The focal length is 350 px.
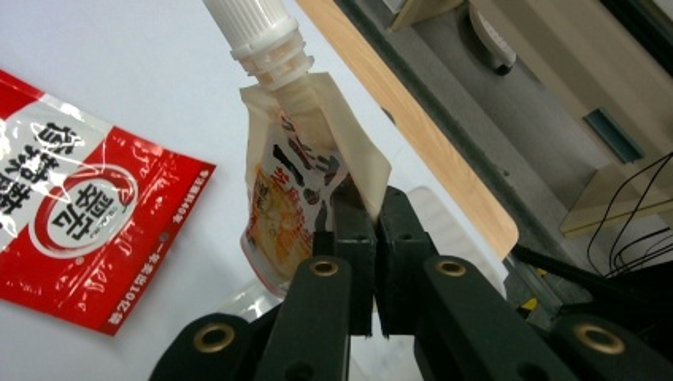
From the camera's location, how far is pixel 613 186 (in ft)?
4.698

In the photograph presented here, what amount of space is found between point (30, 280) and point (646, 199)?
1575 mm

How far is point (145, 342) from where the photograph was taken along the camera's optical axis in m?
0.258

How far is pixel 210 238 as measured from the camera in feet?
1.007

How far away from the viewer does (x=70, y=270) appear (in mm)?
252

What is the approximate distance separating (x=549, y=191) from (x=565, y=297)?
1.543ft

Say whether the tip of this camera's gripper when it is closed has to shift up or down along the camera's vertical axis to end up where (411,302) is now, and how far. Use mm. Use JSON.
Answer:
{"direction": "down", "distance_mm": 19}

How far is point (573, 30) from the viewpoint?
1.109 m

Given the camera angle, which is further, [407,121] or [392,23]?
[392,23]

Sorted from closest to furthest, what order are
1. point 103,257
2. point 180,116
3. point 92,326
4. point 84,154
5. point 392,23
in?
point 92,326 < point 103,257 < point 84,154 < point 180,116 < point 392,23

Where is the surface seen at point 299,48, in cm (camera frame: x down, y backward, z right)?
(-3.7, -9.1, -1.0)

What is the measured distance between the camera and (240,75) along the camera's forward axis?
0.392 metres

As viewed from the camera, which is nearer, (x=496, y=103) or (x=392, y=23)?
(x=392, y=23)

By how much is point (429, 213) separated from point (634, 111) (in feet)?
3.909

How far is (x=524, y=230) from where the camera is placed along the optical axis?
4.458 ft

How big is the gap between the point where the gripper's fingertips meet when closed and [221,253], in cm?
22.8

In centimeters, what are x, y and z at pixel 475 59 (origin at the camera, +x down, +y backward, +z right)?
(-65.4, -172.0, 69.9)

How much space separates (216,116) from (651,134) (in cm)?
134.6

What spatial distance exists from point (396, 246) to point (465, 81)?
1733mm

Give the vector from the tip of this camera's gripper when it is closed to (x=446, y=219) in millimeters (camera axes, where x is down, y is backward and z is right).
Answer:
(20, -200, 92)

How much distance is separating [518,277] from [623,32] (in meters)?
0.844

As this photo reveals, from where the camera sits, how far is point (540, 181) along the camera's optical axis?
1517 mm

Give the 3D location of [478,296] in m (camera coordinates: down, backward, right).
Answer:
(0.019, -0.061, 0.025)

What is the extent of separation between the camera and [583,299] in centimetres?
130.2

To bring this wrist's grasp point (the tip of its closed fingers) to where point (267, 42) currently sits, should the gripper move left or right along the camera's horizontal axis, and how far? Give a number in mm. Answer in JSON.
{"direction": "left", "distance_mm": 26}

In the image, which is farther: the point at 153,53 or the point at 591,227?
the point at 591,227

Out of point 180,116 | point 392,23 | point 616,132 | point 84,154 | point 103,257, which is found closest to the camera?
point 103,257
